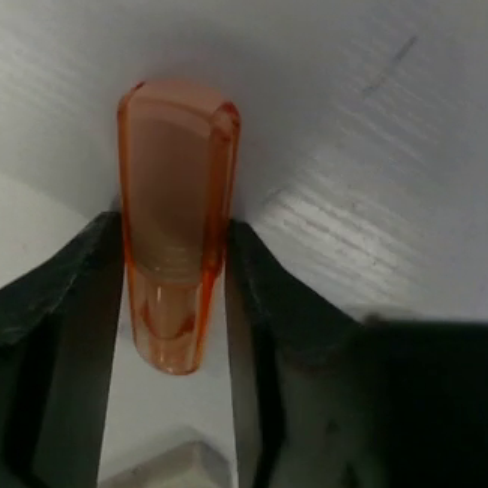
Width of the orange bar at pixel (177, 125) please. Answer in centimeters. 2.5 cm
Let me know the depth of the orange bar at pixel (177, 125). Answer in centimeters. 12.5 cm
